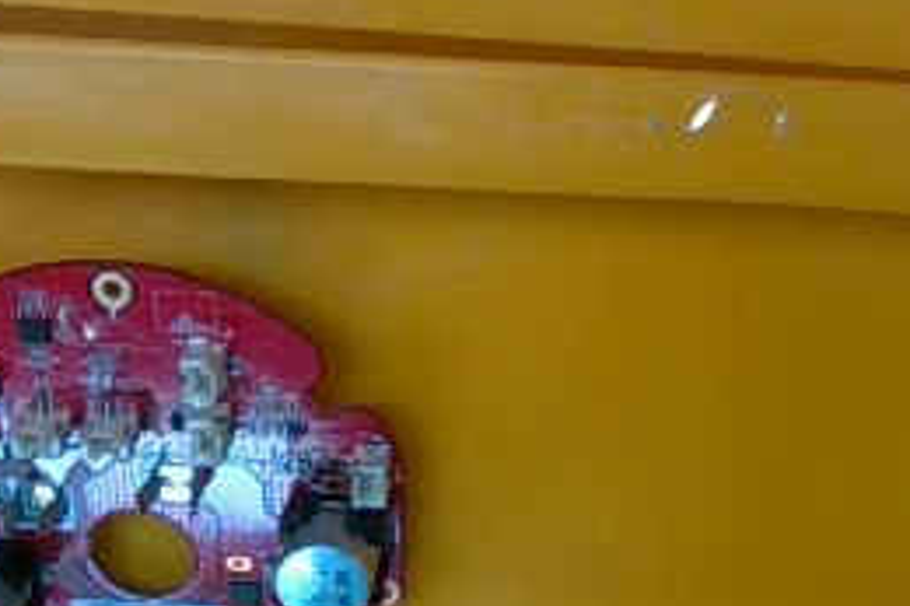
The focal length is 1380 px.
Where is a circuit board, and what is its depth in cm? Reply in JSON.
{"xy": [33, 418], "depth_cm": 22.5}
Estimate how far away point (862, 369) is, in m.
0.239
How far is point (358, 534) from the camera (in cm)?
22.8
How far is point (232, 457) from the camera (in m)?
0.229
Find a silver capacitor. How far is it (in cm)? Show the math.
Position in the image: (323, 565)
Edges: (284, 550), (372, 583)
Span in the image = √((372 - 284)² + (583 - 550)²) = 94 px
Actual span ≈ 1.5 cm
Distance = focal length × actual span / span in the image = 1380 × 1.5 / 94 = 22.0 cm
